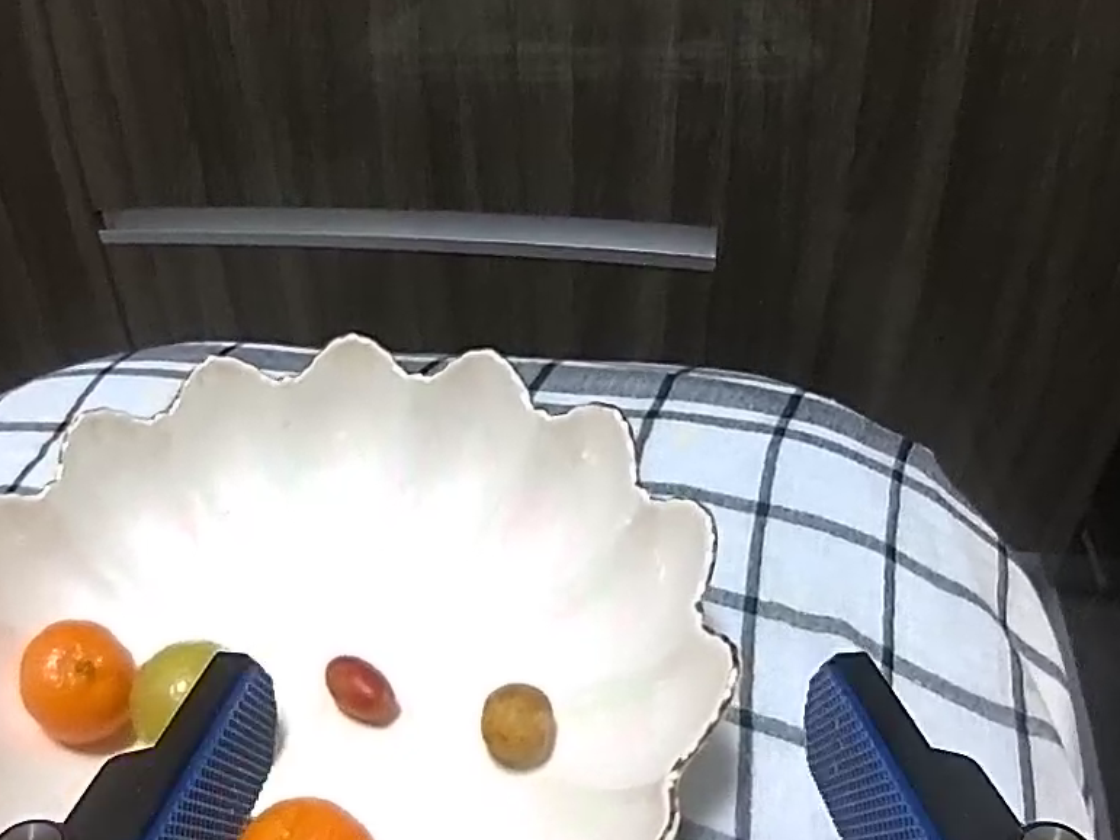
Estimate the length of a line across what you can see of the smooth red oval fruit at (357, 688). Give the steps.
Real size ~ 3.1 cm
Opposite edges: (330, 660), (391, 722)
Size in pixels = sqrt((391 - 330)**2 + (722 - 660)**2) = 87 px
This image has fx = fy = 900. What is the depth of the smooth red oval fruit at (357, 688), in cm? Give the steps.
Depth = focal length * real size / size in pixels = 900 * 3.1 / 87 = 32.1 cm
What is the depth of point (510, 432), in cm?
36.5
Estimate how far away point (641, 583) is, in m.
0.31
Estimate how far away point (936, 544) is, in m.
0.36
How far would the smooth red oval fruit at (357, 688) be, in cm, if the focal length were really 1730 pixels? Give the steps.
Depth = focal length * real size / size in pixels = 1730 * 3.1 / 87 = 61.6 cm
